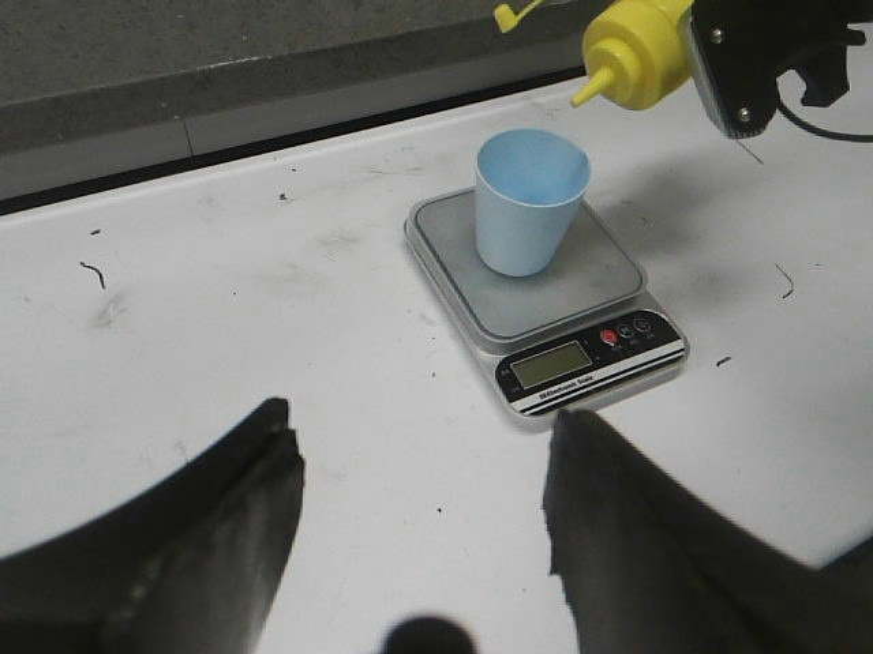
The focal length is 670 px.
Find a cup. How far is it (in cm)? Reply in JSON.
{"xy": [532, 173], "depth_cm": 46.9}
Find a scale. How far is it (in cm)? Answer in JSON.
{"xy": [574, 334], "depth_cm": 47.2}
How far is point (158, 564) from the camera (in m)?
0.068
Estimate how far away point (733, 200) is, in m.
0.609
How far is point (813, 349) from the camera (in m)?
0.508
